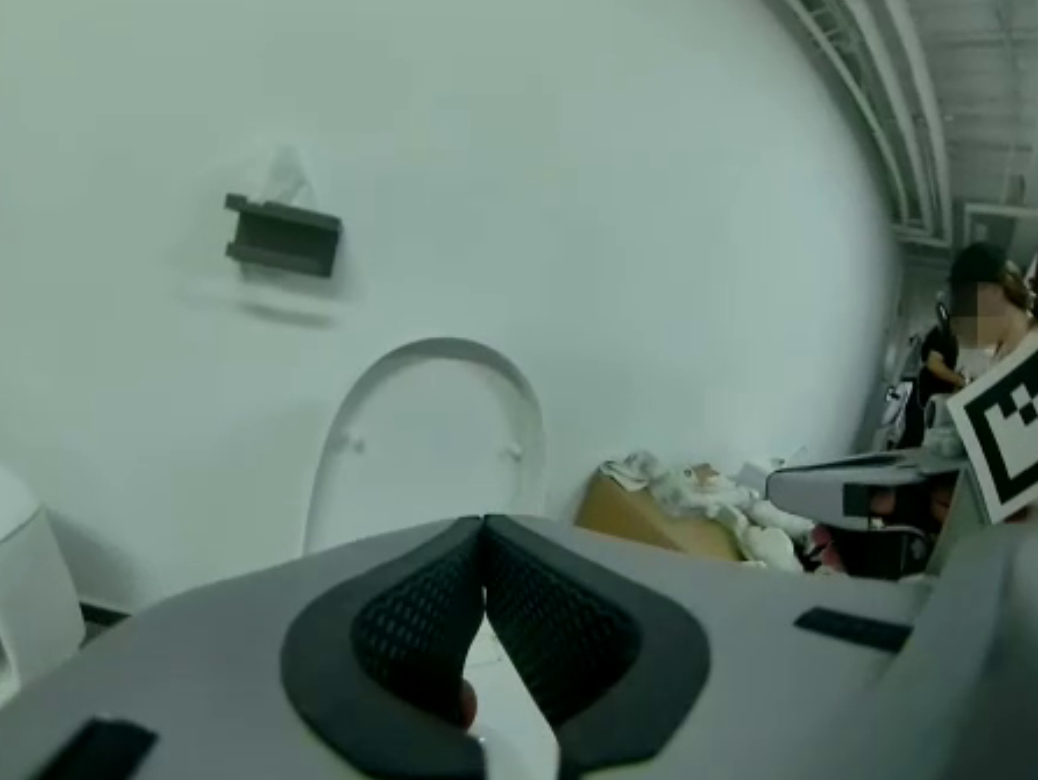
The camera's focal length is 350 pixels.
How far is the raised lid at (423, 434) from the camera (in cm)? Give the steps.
Actual span ≈ 33.1 cm
Endpoints: (321, 453), (541, 414)
Apparent span = √((541 − 321)² + (453 − 414)²) = 223 px
Depth = focal length × actual span / apparent span = 350 × 33.1 / 223 = 52.0 cm
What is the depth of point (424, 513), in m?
0.508
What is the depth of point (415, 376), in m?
0.490
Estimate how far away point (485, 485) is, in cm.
54.0
